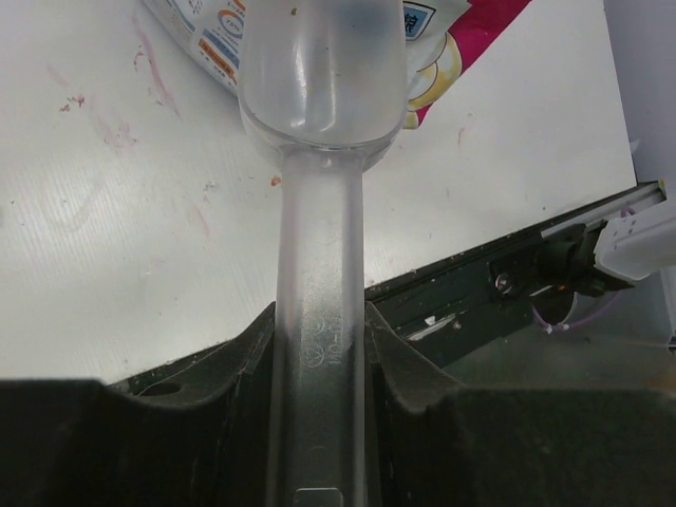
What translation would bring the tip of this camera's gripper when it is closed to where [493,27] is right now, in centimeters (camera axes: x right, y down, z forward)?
(10.5, -16.7, 11.4)

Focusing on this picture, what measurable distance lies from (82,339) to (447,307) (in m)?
0.44

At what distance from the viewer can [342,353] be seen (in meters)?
0.12

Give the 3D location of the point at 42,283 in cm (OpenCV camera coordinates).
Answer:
(-29.4, 2.5, 40.3)

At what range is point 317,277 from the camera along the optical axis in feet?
0.40

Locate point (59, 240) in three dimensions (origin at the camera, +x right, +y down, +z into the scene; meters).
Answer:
(-0.280, -0.018, 0.407)

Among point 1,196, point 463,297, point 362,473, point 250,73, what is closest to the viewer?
point 362,473

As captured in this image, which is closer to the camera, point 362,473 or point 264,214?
point 362,473

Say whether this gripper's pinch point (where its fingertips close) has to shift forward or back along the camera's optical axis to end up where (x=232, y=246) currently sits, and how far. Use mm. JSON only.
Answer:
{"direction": "forward", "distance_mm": 320}

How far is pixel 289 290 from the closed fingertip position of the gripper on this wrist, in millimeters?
31

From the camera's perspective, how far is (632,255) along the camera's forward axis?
1.476 feet

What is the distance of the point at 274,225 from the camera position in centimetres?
48.5

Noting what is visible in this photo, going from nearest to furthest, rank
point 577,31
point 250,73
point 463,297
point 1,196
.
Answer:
1. point 250,73
2. point 1,196
3. point 463,297
4. point 577,31

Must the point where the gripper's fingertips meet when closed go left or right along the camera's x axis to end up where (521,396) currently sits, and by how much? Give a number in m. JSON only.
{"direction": "right", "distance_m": 0.021}

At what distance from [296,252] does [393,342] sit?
1.61 inches

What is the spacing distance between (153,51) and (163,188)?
14.5 centimetres

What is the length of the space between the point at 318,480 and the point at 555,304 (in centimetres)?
64.5

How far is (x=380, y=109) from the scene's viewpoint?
0.14 metres

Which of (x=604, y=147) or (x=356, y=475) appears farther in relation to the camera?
(x=604, y=147)

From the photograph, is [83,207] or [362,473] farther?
[83,207]

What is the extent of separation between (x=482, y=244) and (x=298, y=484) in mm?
545

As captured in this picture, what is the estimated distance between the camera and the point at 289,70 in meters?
0.14

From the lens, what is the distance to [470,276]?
0.59 meters

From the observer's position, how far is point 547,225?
25.22 inches

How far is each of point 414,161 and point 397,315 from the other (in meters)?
0.21

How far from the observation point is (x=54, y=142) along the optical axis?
0.40 metres

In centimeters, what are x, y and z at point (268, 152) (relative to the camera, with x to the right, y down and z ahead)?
(-2.4, -3.6, 14.1)
